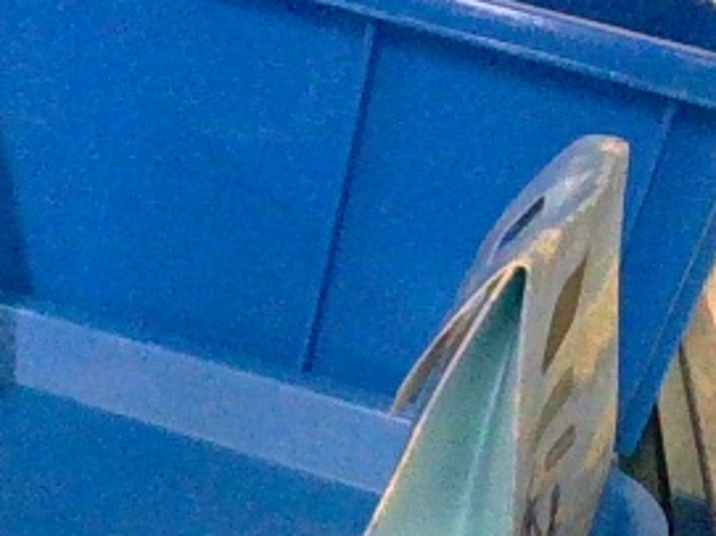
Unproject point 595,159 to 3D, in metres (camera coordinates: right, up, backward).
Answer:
(0.054, 0.024, -0.247)

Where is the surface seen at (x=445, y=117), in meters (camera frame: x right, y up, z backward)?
(0.030, 0.050, -0.370)

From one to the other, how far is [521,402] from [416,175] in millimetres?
210

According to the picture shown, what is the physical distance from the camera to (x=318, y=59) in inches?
14.70

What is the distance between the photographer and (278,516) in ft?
1.19

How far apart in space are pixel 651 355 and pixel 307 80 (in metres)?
0.16

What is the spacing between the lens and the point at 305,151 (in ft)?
1.26

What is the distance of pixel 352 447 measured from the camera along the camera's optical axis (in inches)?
15.23

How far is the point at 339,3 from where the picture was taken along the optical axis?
1.175ft

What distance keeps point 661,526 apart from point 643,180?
0.12m

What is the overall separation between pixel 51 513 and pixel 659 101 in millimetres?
238

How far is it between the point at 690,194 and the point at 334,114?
4.86 inches

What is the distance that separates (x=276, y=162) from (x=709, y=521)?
201mm

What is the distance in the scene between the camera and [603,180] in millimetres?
233

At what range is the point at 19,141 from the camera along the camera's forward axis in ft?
1.35

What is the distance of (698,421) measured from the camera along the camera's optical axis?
425 mm

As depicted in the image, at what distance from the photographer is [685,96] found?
343mm

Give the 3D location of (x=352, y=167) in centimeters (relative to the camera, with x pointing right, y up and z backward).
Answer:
(-0.2, 3.5, -38.2)
